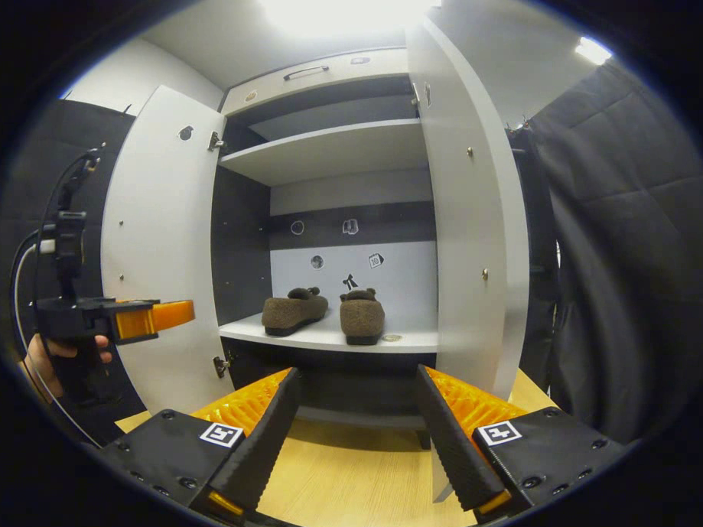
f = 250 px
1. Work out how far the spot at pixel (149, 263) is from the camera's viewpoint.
322 mm.
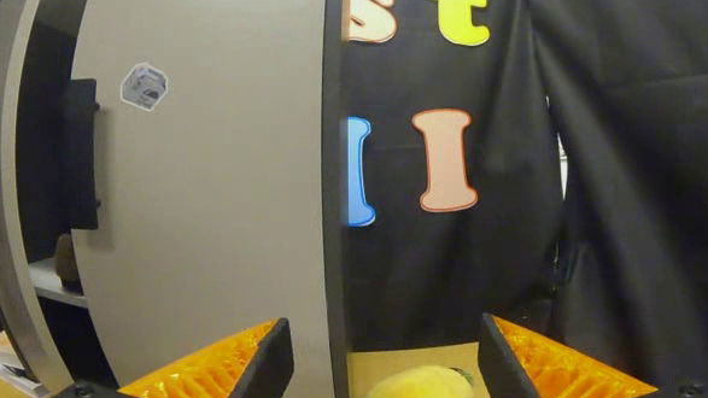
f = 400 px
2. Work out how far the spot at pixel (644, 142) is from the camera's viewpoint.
655 mm.
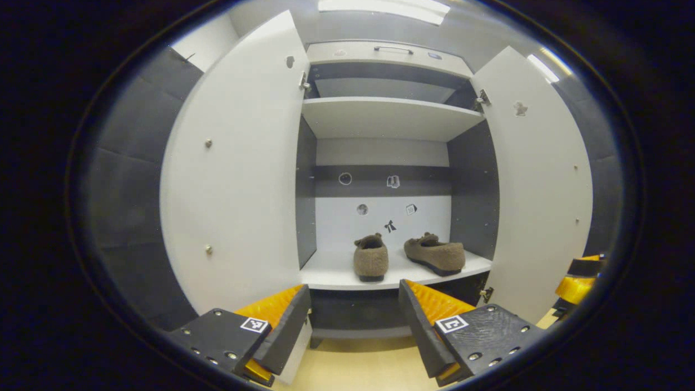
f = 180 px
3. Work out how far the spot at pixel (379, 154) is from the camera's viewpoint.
606 mm.
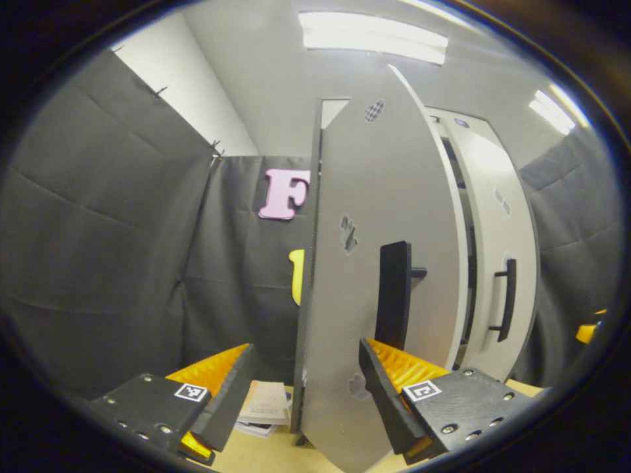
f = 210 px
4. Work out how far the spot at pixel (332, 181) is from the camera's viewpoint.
359 mm.
